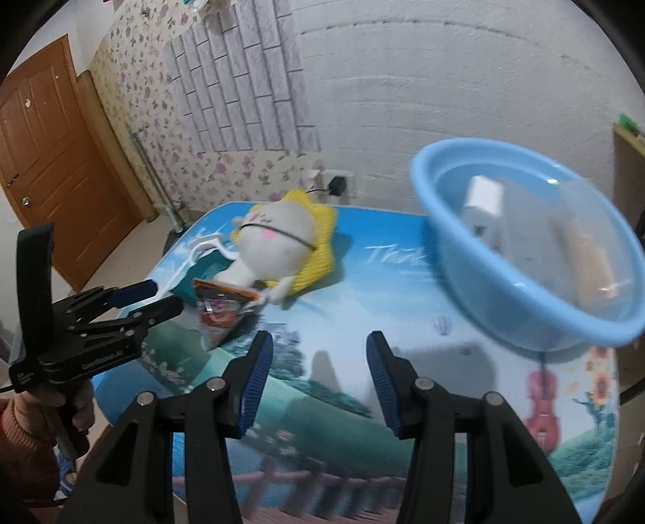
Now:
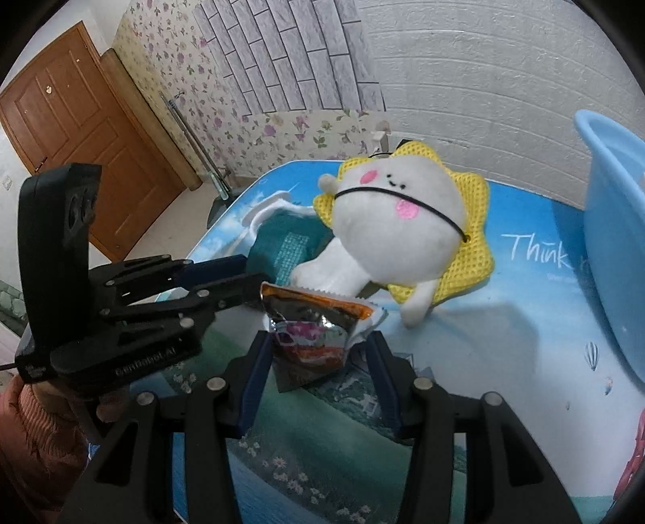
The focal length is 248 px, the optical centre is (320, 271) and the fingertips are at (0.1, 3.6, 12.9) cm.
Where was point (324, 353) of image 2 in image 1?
[225, 314]
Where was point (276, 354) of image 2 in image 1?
[201, 321]
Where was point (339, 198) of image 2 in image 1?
[240, 231]
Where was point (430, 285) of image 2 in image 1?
[288, 279]
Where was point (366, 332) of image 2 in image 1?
[255, 307]
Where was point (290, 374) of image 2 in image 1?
[211, 335]
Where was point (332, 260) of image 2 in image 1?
[236, 268]
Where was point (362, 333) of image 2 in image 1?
[252, 307]
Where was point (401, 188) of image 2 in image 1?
[268, 222]
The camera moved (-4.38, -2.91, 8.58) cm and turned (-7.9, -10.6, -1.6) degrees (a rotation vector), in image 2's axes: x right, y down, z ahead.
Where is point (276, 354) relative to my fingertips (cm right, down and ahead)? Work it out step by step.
Same point in image 1: (201, 321)
Lens distortion: large, but it mostly cancels out here
Corrected for the turn = (201, 321) rotated by (7.9, 10.6, 1.6) degrees = (254, 282)
Disparity in y = 282 - 354 = -72 px
Pixels from centre = 282 - 271 = 11 px
Depth = (focal length · move down - pixels from centre · move ahead) / disparity = (248 · (-2.91) - 11 · 8.58) / (-72) = (-721.68 - 94.38) / (-72) = -816.06 / (-72) = 11.3 cm
Right of the camera ≈ -2.1 cm
Down from the camera ≈ 4.0 cm
From the fingertips = (right, down, depth) - fingertips = (-2.1, 4.0, 11.3) - (0.1, 3.6, 12.9) = (-2.2, 0.4, -1.6) cm
Between the fingers? maybe
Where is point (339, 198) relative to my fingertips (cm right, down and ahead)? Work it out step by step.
Same point in image 1: (240, 231)
Lens distortion: too large to triangulate
Depth ≈ 13.3 cm
Right of the camera ≈ 1.1 cm
Down from the camera ≈ -4.1 cm
From the fingertips = (right, down, depth) - fingertips = (1.1, -4.1, 13.3) - (0.1, 3.6, 12.9) = (1.0, -7.7, 0.4) cm
Between the fingers? no
